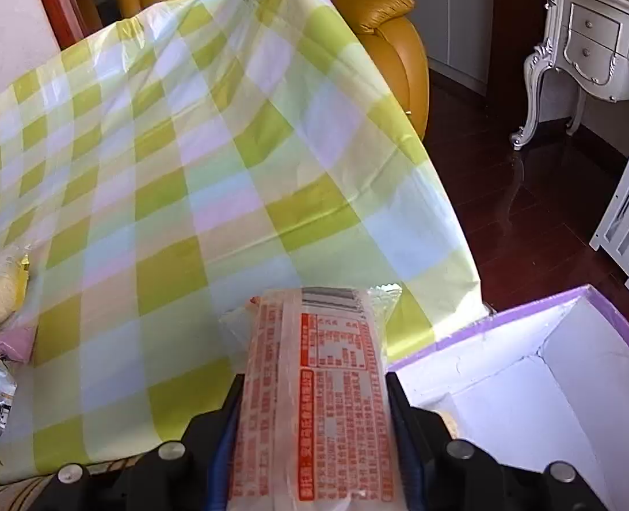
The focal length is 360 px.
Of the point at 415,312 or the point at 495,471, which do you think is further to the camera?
the point at 415,312

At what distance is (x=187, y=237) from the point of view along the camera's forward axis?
267mm

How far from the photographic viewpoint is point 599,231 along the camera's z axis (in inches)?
33.73

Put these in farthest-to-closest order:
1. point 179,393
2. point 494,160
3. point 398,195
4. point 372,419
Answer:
point 494,160
point 398,195
point 179,393
point 372,419

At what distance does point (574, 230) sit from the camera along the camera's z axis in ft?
3.208

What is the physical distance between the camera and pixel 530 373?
284 millimetres

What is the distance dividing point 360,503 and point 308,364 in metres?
0.045

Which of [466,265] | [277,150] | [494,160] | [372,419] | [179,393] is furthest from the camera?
[494,160]

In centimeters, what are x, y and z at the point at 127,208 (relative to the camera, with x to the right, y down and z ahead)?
(-18.3, -5.1, 31.3)

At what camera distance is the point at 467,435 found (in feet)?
0.850

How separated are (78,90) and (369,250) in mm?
584

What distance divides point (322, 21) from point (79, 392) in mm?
338

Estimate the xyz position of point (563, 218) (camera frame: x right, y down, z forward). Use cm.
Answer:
(86.7, -15.4, 101.8)

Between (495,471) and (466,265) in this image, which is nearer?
(495,471)

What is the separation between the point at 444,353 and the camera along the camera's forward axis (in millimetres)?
220

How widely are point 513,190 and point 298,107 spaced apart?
3.696ft

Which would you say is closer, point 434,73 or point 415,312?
point 415,312

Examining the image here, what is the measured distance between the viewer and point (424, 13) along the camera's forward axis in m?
1.677

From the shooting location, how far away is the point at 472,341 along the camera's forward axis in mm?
223

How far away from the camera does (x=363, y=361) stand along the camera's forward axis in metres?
0.107

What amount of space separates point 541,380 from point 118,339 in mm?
368

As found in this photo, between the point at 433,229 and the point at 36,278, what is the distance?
0.360 metres

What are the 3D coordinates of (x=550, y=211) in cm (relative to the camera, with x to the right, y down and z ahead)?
(82.7, -17.9, 104.9)
